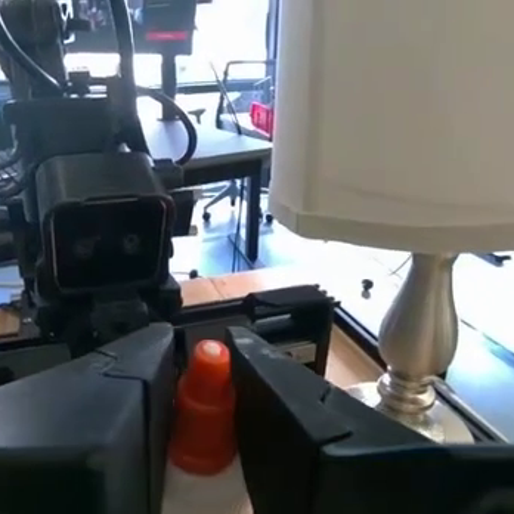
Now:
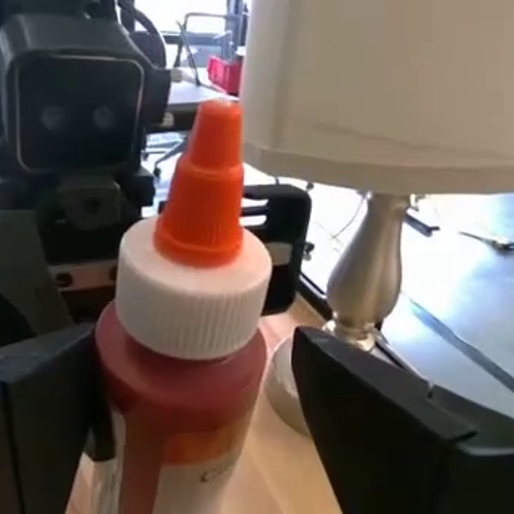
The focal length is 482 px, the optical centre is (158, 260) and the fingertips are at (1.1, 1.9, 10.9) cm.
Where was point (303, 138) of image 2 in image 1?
[334, 202]
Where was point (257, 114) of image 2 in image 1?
[290, 179]
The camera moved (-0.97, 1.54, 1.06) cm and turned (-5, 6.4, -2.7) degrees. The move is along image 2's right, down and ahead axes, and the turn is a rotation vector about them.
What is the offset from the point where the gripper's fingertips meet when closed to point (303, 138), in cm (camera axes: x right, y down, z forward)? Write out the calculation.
Match in image 1: (334, 202)
Lens distortion: small
Without the rotation = (334, 202) rotated by (5, -6.4, 2.7) degrees = (280, 168)
Shift in y = 168 - 138 = 30 px
Pixels from centre = 168 - 260 = -92 px
Depth = (focal length × move down - pixels from centre × move ahead) / shift = (482 × 1.54 - (-92) × 1.06) / 30 = (742.28 - (-97.52)) / 30 = 839.8 / 30 = 28.0 cm
Right of the camera = (x - centre x) × depth / focal length = (303 - 158) × 28.0 / 482 = 8.4 cm
Down from the camera = (y - centre y) × depth / focal length = (138 - 260) × 28.0 / 482 = -7.1 cm
Offset = (right, down, depth) - fingertips = (8.4, -7.1, 28.0) - (1.1, 1.9, 10.9) = (7.3, -9.0, 17.1) cm
Would the fingertips close on that exact spot? no
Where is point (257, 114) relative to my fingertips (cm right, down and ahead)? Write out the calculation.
Match in image 1: (290, 179)
Lens distortion: small
Without the rotation = (290, 179) rotated by (5, -6.4, 2.7) degrees = (240, 143)
Shift in y = 143 - 114 = 29 px
Pixels from centre = 143 - 260 = -117 px
Depth = (focal length × move down - pixels from centre × move ahead) / shift = (482 × 1.54 - (-117) × 1.06) / 29 = (742.28 - (-124.02)) / 29 = 866.3 / 29 = 29.9 cm
Right of the camera = (x - centre x) × depth / focal length = (257 - 158) × 29.9 / 482 = 6.1 cm
Down from the camera = (y - centre y) × depth / focal length = (114 - 260) × 29.9 / 482 = -9.1 cm
Offset = (right, down, depth) - fingertips = (6.1, -9.1, 29.9) - (1.1, 1.9, 10.9) = (5.0, -11.0, 19.0) cm
Would the fingertips close on that exact spot? no
